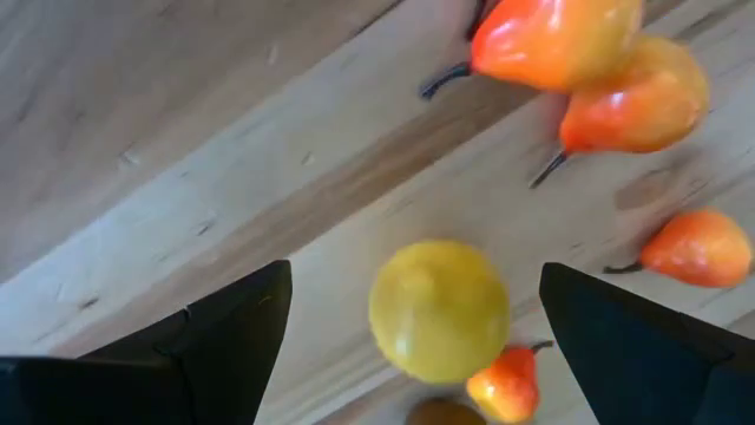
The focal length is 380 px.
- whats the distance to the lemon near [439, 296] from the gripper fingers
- 0.4 inches
